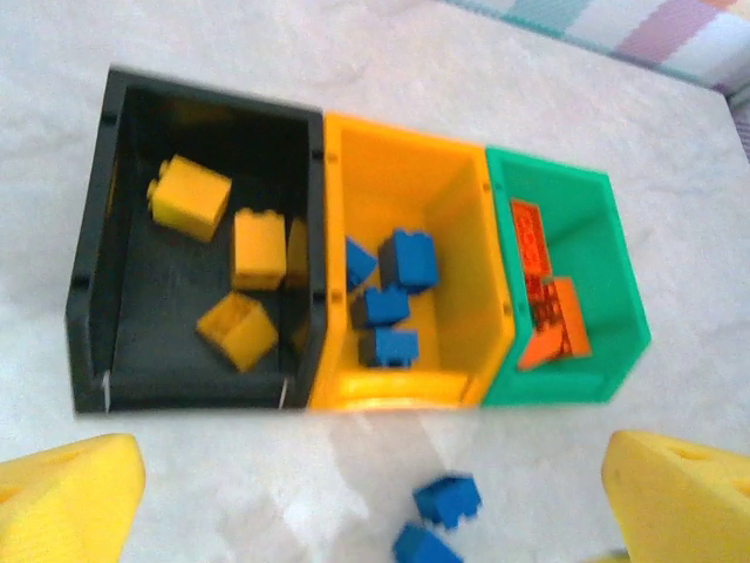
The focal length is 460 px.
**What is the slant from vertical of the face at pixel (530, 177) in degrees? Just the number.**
5

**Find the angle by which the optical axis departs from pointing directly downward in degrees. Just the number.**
30

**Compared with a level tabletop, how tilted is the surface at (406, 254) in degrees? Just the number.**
2

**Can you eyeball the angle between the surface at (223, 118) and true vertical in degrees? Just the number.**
5

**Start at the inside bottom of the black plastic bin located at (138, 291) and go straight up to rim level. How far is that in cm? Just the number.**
7.6

